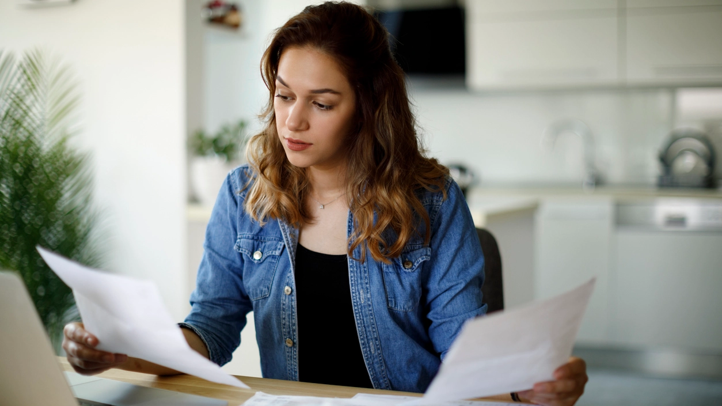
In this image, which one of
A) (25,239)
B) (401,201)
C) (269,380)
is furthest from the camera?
(25,239)

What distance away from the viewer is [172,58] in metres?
2.64

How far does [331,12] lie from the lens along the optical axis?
127 cm

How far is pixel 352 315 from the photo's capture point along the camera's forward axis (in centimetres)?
126

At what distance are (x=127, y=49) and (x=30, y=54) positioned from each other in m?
0.53

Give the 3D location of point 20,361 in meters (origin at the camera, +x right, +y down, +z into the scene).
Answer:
(-0.44, 0.20, 0.81)

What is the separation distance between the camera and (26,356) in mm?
807

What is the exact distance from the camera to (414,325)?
1258 millimetres

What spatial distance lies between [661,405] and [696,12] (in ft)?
7.09

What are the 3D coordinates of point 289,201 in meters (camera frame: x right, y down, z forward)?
(-0.15, 0.00, 1.32)

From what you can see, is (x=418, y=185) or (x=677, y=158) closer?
(x=418, y=185)

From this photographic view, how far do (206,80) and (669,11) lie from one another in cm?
270

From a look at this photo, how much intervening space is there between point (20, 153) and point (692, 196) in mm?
3290

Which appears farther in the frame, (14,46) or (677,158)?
(677,158)

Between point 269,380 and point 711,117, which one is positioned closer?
point 269,380

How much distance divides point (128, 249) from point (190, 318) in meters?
1.71

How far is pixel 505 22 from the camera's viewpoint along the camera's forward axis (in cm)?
387

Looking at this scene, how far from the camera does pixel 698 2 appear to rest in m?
3.57

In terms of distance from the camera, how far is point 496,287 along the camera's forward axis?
143cm

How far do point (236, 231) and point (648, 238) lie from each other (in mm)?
2874

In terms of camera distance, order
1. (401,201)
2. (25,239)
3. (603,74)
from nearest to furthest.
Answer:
(401,201)
(25,239)
(603,74)

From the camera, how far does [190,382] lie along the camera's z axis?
41.4 inches

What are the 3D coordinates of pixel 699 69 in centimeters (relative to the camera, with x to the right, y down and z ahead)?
(192, -76, 362)
